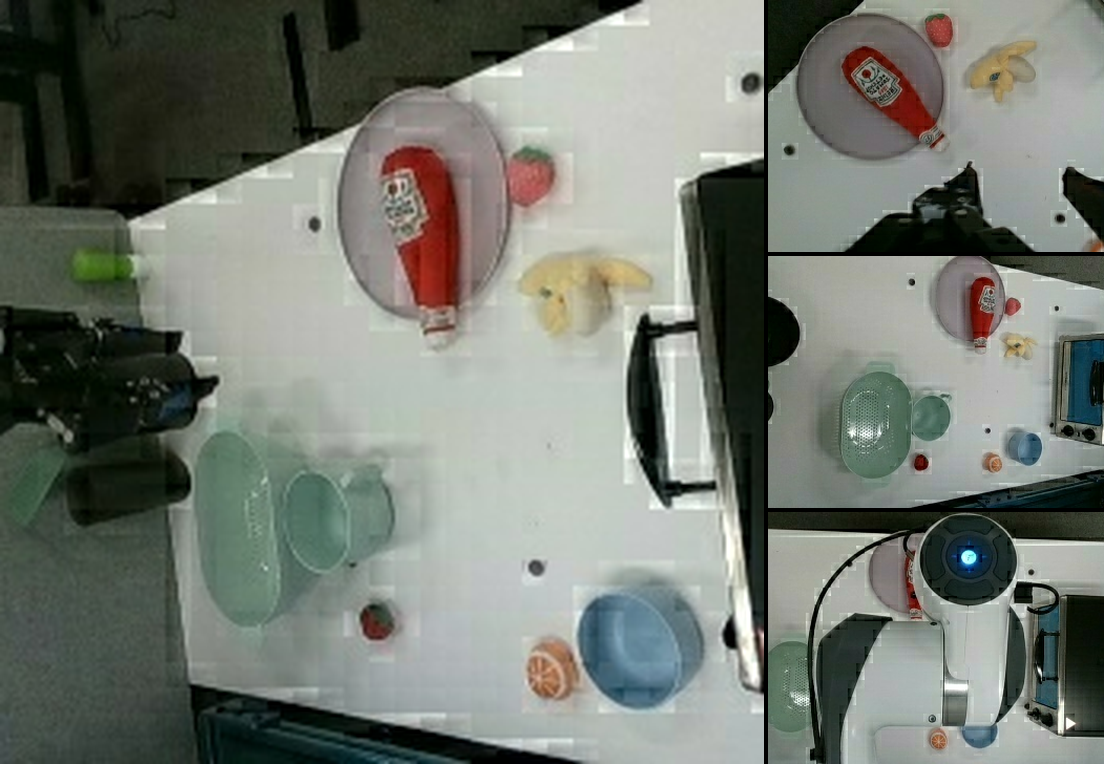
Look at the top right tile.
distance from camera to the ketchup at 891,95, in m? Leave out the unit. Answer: 0.495
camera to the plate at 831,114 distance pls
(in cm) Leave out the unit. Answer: 54.9
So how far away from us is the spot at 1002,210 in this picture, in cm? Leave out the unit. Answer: 55.3
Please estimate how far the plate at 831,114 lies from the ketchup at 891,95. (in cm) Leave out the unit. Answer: 12.1
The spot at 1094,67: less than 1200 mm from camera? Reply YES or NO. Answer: YES
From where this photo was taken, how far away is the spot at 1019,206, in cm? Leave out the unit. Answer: 55.2
